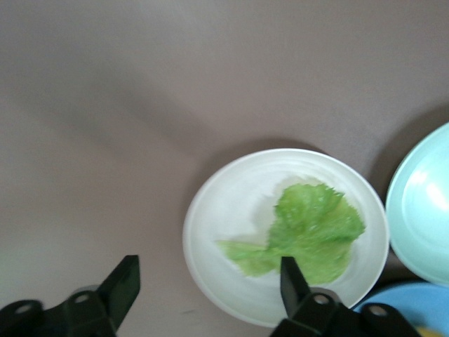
When adding a border on one side to centre the lettuce, which side gets the border, left or right?

Right

To slide the lettuce toward the centre of the photo, which side of it should I push, left or right?

Right

